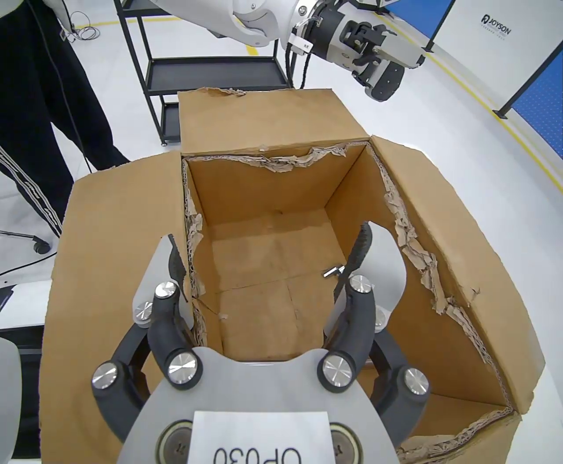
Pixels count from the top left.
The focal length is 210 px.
If you stretched a string from the surface at (419, 57) straight to the surface at (446, 288), how long would it be?
A) 62.8cm B) 15.6cm C) 24.8cm D) 39.4cm
Answer: C
Do you think the surface at (401, 197) or the surface at (446, 288) is closer to the camera?
A) the surface at (401, 197) B) the surface at (446, 288)
Answer: B
Would the surface at (283, 446) be farther from the viewpoint than the surface at (484, 329)?
A) No B) Yes
Answer: A
I want to know how far the surface at (321, 242) is from the camera.
A) 36.4cm B) 24.5cm
Answer: A
How much is the distance from the surface at (283, 446) to the surface at (401, 197)?
A) 25.0cm B) 50.7cm
Answer: A
If you measured straight from the surface at (321, 242) to the surface at (442, 78) with a ruler, what would you get?
A) 304.0cm B) 148.4cm C) 623.0cm
Answer: A
